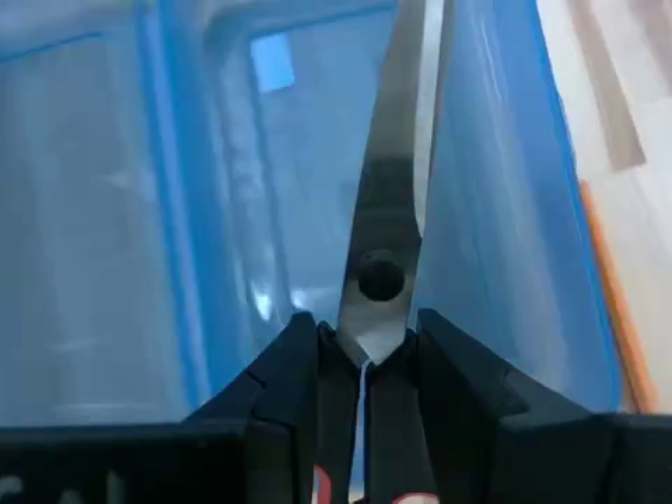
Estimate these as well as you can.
Give the end-effector-frame move to the scissors located at column 387, row 210, all three parts.
In gripper coordinates, the offset from the fingertips to the scissors located at column 387, row 210 is 0.3 centimetres to the right, 3.4 centimetres up and 1.1 centimetres back.
